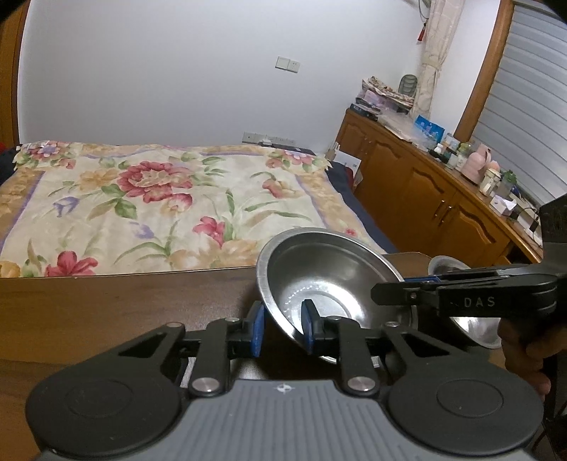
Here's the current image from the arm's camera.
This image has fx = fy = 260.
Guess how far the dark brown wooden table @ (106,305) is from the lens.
160 millimetres
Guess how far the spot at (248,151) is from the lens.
1100 millimetres
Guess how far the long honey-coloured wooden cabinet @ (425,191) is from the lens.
1287 millimetres
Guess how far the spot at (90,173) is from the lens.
690 millimetres
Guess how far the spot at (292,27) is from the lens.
1297 millimetres
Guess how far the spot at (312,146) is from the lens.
2017 millimetres
